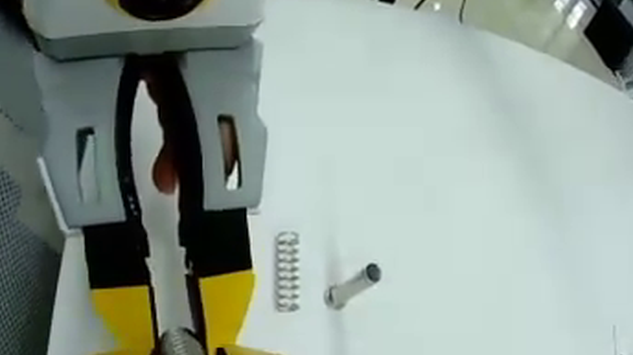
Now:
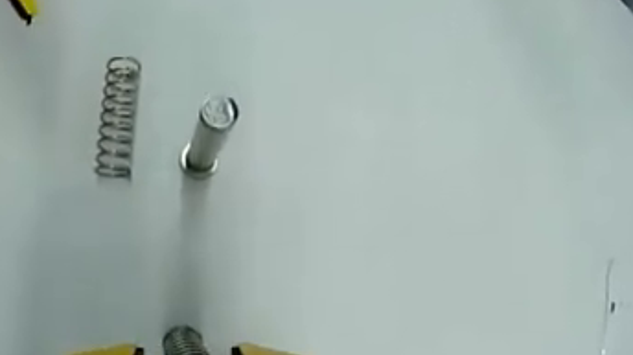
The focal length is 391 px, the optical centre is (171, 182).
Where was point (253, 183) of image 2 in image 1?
[372, 310]
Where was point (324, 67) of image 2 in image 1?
[408, 227]
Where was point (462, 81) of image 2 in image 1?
[495, 219]
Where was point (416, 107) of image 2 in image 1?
[465, 246]
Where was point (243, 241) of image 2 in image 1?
[369, 348]
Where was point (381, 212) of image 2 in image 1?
[447, 320]
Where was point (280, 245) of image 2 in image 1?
[390, 348]
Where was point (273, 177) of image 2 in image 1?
[383, 306]
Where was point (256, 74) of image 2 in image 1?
[368, 238]
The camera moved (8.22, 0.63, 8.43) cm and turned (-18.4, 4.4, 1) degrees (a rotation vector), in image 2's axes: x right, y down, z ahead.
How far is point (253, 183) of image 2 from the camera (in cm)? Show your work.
In image 1: (372, 310)
Lens distortion: too large to triangulate
Depth by eye ~ 17.1 cm
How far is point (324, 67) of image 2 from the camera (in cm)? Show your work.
In image 1: (408, 227)
Lens distortion: too large to triangulate
Depth by eye ~ 18.7 cm
